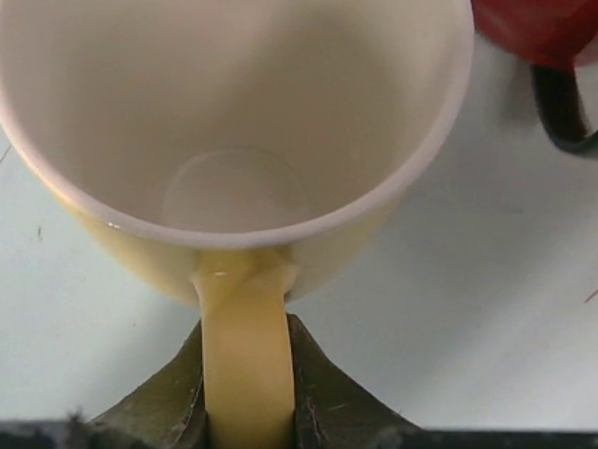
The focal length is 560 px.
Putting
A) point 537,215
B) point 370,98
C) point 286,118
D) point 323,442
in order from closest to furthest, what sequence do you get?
point 323,442 → point 370,98 → point 286,118 → point 537,215

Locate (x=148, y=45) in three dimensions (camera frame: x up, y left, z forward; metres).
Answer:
(0.040, 0.034, 0.127)

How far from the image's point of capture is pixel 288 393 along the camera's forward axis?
9.0 centimetres

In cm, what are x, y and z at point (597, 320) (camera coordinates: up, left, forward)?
(-3.2, -10.0, 19.2)

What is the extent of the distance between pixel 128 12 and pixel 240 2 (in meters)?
0.026

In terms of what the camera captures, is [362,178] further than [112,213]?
Yes

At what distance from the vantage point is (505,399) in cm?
19.3

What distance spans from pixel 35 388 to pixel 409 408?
13.7 cm

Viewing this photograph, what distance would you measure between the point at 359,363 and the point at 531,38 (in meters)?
0.115

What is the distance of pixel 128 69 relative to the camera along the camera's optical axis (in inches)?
5.01

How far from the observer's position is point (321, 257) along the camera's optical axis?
0.320 ft

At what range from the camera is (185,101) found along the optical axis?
151mm

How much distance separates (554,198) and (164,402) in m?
0.155

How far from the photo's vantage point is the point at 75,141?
112 mm

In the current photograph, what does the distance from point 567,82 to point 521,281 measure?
6.5 cm

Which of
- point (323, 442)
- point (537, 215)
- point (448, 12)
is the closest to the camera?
point (323, 442)

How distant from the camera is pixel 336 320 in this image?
0.195m

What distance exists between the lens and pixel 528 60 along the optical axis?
0.183 metres

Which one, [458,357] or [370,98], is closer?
[370,98]

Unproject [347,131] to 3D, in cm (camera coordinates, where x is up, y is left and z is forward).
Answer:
(2.3, -1.2, 14.2)

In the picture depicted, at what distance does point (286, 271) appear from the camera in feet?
0.316

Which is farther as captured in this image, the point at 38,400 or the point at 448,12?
the point at 38,400

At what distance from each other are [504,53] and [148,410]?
0.166 metres
